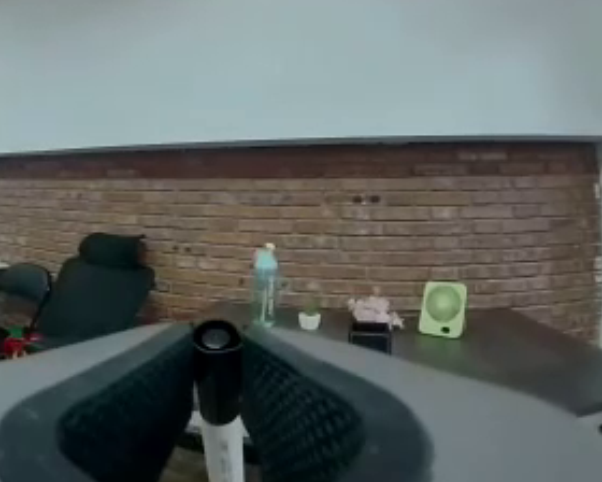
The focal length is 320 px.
- Verify: point [299, 57] has smaller depth from the camera than point [11, 156].
- yes
- Point [514, 123]: less than 0.6 m from camera?
- no
- As seen in the photo, which lies farther from the camera: point [349, 59] or point [115, 405]?
- point [349, 59]
- What distance is point [342, 89] from the camera at?
- about 1.21 m
